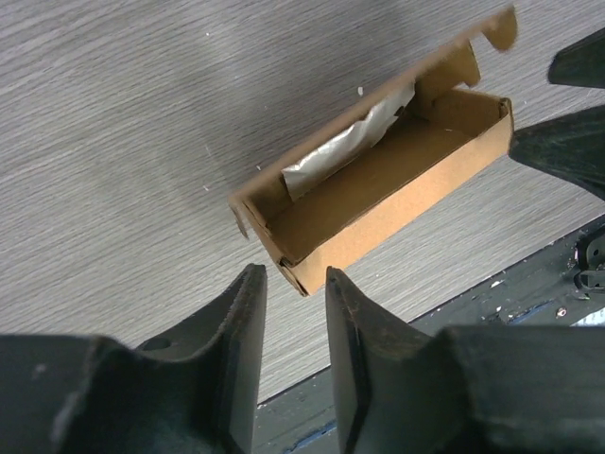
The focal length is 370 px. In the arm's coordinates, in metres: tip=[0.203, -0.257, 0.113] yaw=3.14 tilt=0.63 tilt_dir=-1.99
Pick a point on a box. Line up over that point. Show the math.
Box: pixel (452, 131)
Spot straight below the gripper: (284, 259)
Offset right in the image ≈ 0.102 m
Offset up in the image ≈ 0.052 m
Image right, in the arm's axes = (cos(yaw), sin(yaw)) = (cos(3.14), sin(3.14)) = (-1.000, 0.002)
Image up, in the arm's axes = (-sin(yaw), cos(yaw)) = (-0.002, -1.000)
Move = offset right × image right + offset up × image up = 0.102 × (-1.000, 0.002) + 0.052 × (-0.002, -1.000) = (-0.102, -0.052) m
Goal = tip + move = (0.203, -0.257) + (-0.102, -0.052) = (0.101, -0.309) m
Length of the move = √((-0.102)² + (-0.052)²) = 0.114 m
Lined up before the move (within 0.02 m)? 0.114 ≥ 0.02, so no
